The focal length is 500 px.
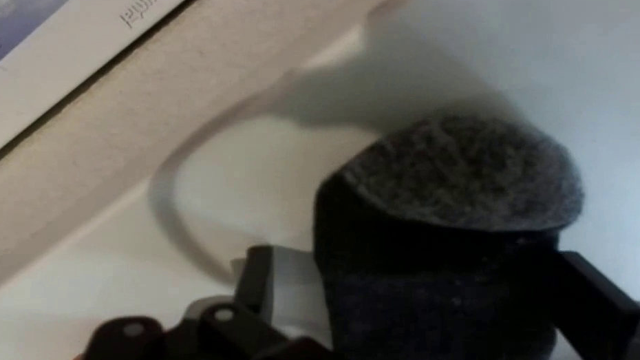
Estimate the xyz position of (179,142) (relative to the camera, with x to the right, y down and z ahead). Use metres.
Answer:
(-0.037, -0.010, 0.133)

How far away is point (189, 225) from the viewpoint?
0.147m

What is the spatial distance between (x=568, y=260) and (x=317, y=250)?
7.6 centimetres

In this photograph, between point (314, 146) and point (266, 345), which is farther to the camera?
point (314, 146)

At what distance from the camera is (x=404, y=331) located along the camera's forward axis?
0.155 m

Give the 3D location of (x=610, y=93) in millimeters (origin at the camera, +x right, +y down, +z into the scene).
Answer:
(84, -25, 147)

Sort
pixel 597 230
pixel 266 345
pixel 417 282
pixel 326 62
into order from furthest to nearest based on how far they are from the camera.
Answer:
pixel 597 230
pixel 417 282
pixel 326 62
pixel 266 345

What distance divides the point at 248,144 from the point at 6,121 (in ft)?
0.761

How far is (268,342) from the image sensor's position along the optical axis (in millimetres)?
101

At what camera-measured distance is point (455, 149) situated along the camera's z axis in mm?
141

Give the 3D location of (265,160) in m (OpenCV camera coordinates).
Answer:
(-0.015, -0.005, 0.138)

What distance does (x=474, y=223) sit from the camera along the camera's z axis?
0.465 feet

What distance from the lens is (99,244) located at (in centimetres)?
14.4

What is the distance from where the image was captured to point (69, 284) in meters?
0.151

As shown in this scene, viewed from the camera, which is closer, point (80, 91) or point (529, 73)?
point (529, 73)

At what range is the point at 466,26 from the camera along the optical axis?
12.5 cm

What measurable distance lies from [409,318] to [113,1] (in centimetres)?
22.3

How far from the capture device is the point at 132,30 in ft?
0.918

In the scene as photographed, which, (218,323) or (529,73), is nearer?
(218,323)

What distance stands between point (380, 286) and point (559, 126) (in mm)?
72

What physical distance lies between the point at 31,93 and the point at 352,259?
234mm

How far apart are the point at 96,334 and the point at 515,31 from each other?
0.394ft

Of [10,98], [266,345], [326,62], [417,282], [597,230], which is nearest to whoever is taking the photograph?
[266,345]
